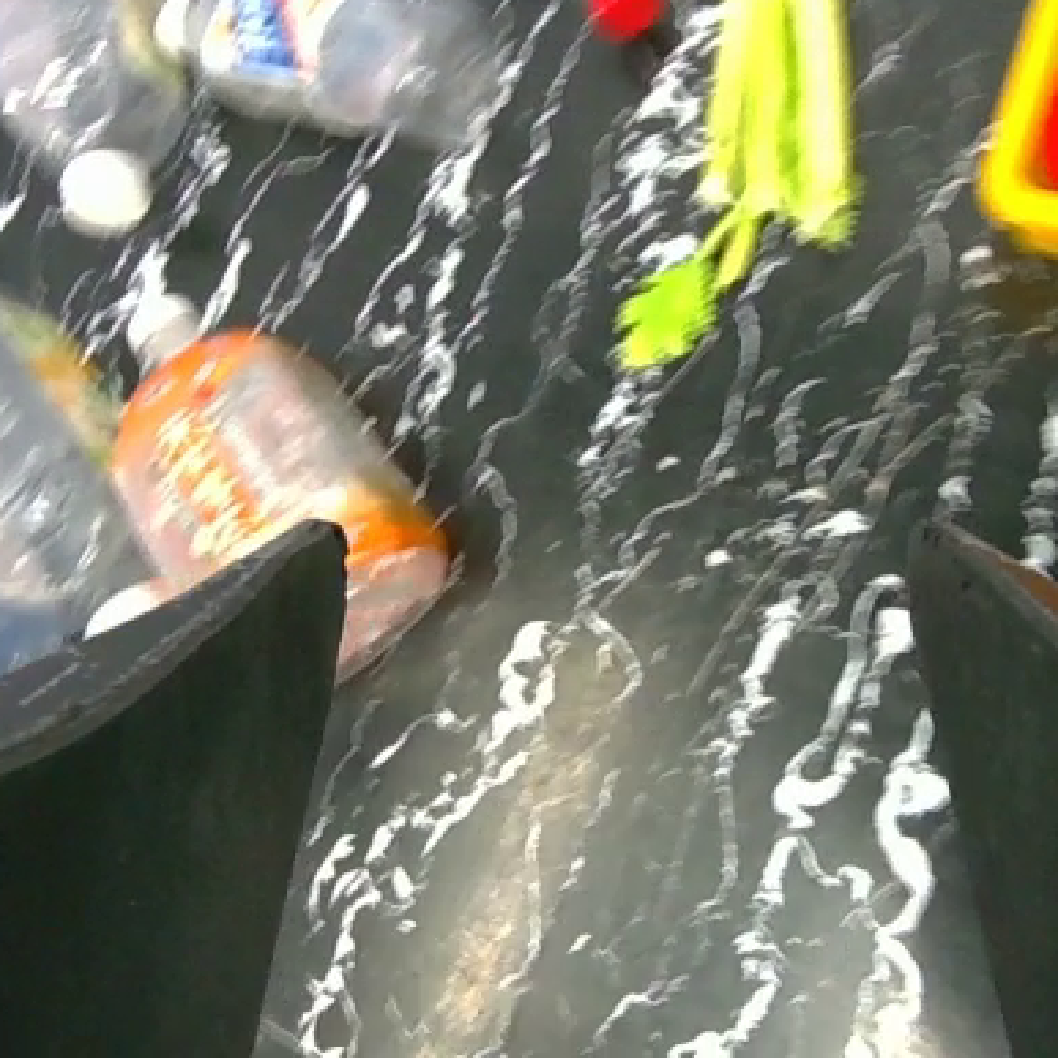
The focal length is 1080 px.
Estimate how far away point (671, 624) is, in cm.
45.8
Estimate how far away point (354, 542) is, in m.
0.430
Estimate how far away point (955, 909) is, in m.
0.398
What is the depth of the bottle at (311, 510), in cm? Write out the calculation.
True size ≈ 16.3 cm
Edges: (126, 405), (442, 585)
Size in the image = √((442 - 126)² + (585 - 405)²) = 364 px
Distance from the camera = focal length · true size / size in the image = 1080 · 16.3 / 364 = 48.4 cm
